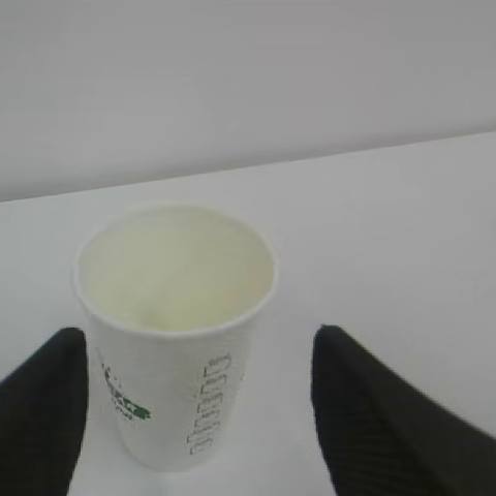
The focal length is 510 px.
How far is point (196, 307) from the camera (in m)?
0.271
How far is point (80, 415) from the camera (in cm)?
11.0
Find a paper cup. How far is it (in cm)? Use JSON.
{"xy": [175, 279], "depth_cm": 26.5}
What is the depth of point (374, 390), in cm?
8.8
